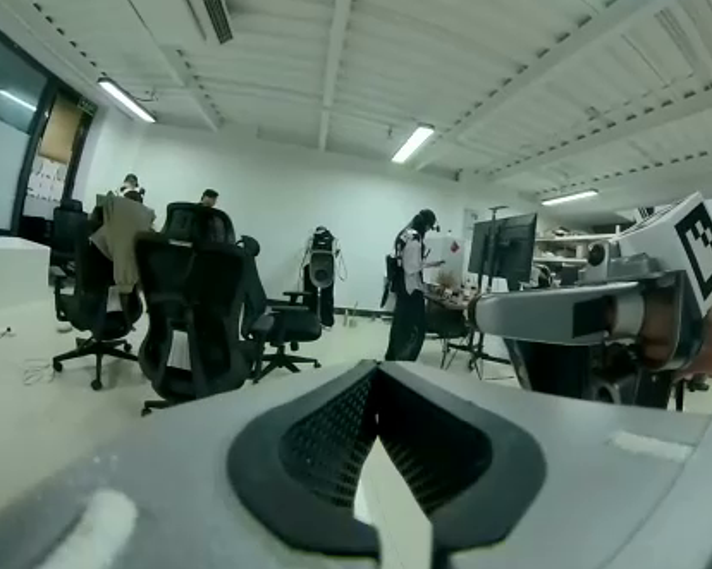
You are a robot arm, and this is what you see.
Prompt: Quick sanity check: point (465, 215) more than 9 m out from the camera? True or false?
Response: False.

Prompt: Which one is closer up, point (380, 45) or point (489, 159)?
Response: Point (380, 45).

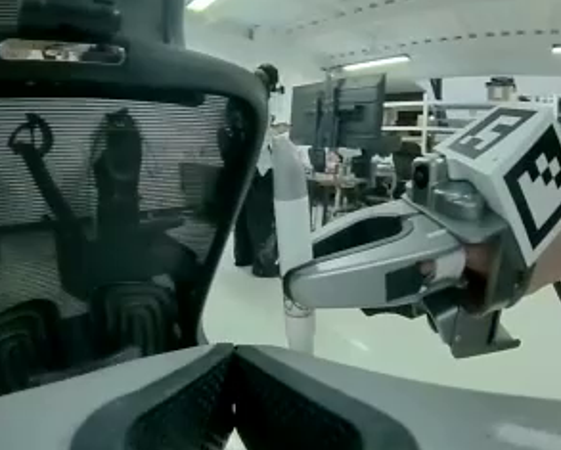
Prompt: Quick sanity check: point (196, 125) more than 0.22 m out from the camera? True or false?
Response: True.

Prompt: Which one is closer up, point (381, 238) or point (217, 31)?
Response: Point (381, 238).

